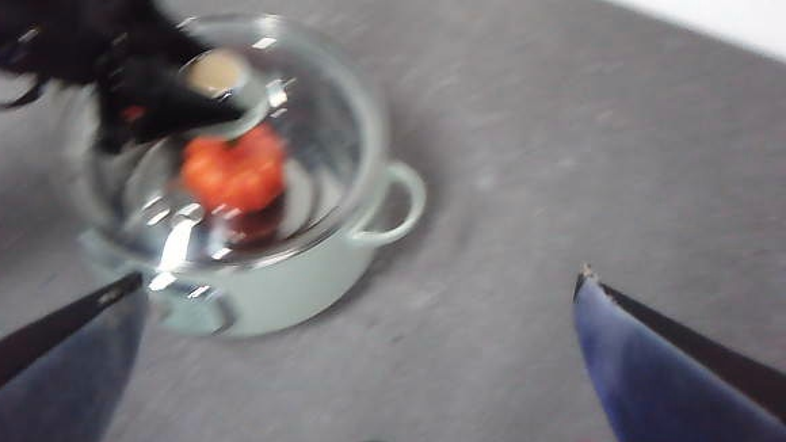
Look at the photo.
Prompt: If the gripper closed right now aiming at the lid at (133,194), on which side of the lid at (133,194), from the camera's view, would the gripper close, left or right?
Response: right

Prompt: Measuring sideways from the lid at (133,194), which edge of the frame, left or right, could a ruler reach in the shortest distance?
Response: left

